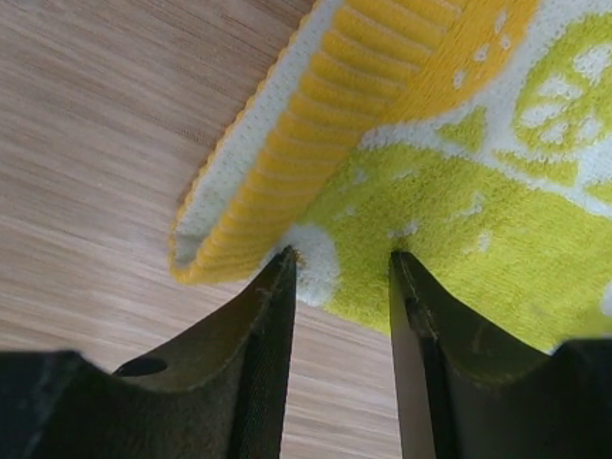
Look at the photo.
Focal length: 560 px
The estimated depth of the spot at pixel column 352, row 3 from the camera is 10.5 centimeters.
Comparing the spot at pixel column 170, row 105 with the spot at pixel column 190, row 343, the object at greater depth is the spot at pixel column 170, row 105.
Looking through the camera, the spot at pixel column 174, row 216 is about 14.3 centimeters away.
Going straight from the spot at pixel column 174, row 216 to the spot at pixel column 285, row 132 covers 4.0 centimeters.
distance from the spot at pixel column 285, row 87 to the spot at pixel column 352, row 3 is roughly 2.3 centimeters
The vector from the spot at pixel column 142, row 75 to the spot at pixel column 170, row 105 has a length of 0.9 centimeters.
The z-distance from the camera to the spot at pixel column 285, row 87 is 11.7 centimeters.
